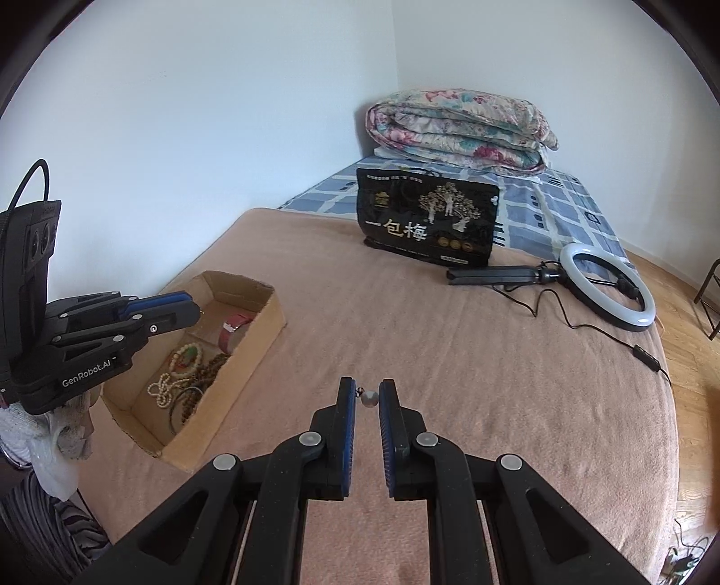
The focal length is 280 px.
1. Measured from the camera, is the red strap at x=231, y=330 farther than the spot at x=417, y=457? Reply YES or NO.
YES
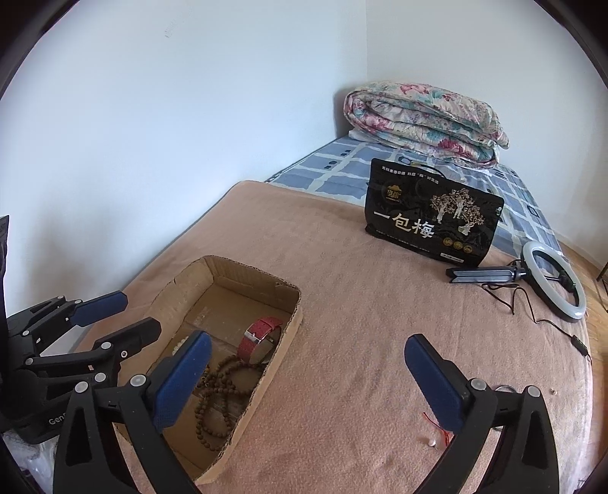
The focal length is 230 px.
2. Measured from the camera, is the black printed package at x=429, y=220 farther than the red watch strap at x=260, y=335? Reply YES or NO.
YES
